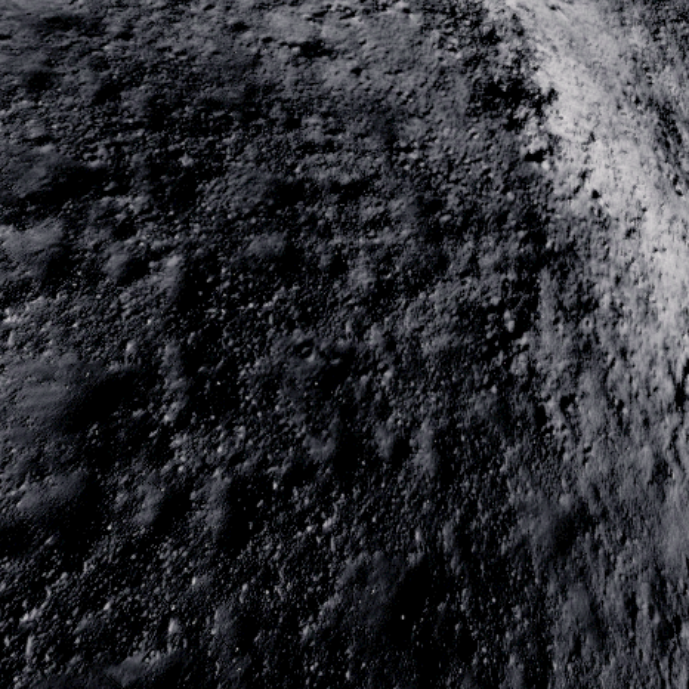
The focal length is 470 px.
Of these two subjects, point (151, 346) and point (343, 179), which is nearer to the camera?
point (151, 346)

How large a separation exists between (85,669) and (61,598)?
881mm

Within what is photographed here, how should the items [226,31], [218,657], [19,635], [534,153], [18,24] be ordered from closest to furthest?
1. [19,635]
2. [218,657]
3. [18,24]
4. [226,31]
5. [534,153]

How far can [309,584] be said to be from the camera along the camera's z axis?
23.8ft

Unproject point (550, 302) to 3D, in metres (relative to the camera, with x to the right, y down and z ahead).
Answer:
(5.82, -1.21, 13.63)

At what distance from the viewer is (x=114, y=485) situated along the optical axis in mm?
6682

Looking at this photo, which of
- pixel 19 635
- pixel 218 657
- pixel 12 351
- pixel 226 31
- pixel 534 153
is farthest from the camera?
pixel 534 153

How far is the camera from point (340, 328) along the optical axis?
379 inches

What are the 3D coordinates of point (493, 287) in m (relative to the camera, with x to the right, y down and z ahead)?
(3.87, -1.51, 12.56)

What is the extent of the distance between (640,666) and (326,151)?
12754 mm

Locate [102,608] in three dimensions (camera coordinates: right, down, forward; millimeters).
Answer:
(-3132, 3405, 6030)

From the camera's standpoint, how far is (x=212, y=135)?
10237 millimetres

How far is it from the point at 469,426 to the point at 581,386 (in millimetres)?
4393

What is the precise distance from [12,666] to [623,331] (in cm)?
1624

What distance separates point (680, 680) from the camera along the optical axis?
9.67 meters

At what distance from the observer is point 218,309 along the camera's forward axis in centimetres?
860

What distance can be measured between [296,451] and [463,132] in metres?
12.2

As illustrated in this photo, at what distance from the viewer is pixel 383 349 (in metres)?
9.91

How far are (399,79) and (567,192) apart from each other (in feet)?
24.4

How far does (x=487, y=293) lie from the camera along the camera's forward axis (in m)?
12.3

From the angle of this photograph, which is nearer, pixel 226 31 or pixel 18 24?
pixel 18 24

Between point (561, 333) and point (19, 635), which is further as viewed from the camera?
point (561, 333)

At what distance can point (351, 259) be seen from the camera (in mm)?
10580
